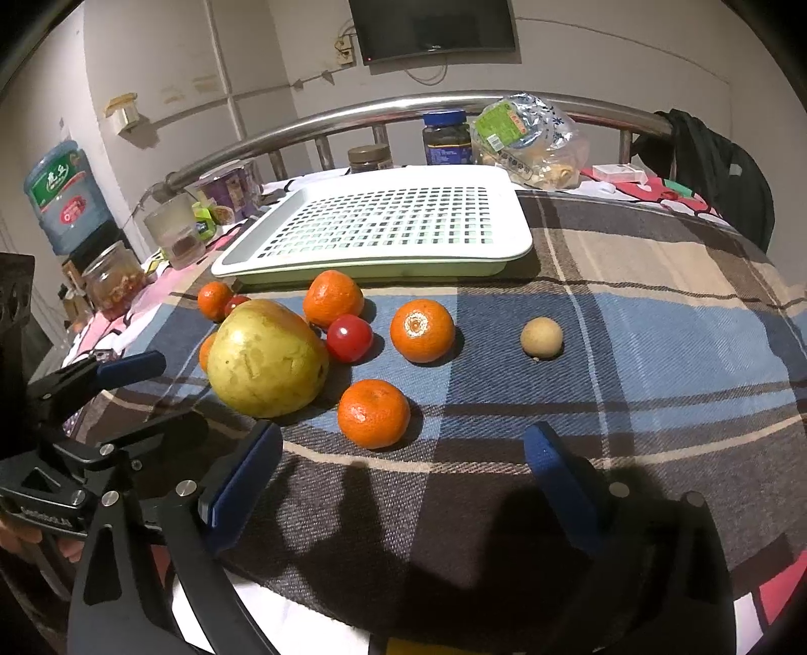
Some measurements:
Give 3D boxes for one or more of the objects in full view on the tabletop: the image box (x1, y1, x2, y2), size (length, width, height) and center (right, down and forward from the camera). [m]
1. small beige longan: [520, 317, 563, 359], [0.026, 0.017, 0.021], [0.085, 0.009, 0.179] m

